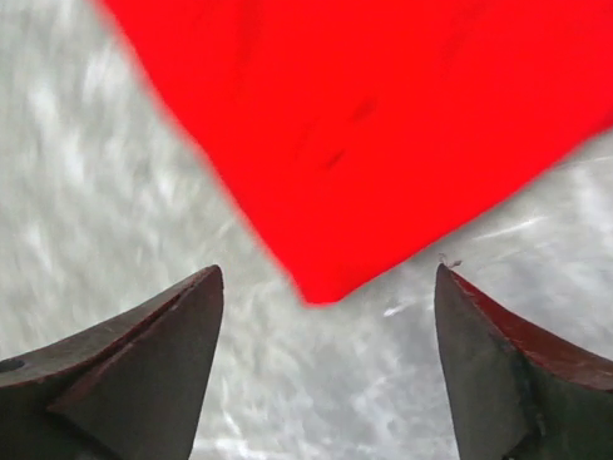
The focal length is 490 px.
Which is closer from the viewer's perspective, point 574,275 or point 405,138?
point 405,138

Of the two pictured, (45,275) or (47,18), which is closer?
(47,18)

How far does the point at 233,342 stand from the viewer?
247 mm

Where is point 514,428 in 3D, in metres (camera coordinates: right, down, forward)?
(0.033, 0.032, 0.077)

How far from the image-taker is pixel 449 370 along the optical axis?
126mm

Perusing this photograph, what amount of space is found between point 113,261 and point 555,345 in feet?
0.710

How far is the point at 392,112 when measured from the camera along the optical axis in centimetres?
17.7

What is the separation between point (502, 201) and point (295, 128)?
0.282 feet

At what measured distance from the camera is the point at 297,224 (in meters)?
0.201

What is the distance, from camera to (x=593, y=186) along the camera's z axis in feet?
0.638

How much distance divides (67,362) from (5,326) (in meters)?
0.229

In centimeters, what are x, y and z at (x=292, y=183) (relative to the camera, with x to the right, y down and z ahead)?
(-0.5, -1.8, 19.6)

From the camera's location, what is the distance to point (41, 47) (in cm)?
23.2

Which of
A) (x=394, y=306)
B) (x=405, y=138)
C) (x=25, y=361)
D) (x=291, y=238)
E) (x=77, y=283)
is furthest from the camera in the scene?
(x=77, y=283)

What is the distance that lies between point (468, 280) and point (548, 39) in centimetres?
10.4

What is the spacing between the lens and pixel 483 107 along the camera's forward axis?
0.171 meters

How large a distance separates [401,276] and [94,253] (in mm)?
151

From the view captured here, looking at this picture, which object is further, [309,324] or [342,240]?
[309,324]

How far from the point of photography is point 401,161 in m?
0.184

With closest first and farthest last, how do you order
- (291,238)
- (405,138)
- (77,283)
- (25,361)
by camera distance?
1. (25,361)
2. (405,138)
3. (291,238)
4. (77,283)

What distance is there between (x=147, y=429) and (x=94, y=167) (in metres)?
0.173

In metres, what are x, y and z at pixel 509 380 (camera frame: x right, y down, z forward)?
(0.033, 0.025, 0.079)

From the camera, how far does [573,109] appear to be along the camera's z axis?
170 millimetres
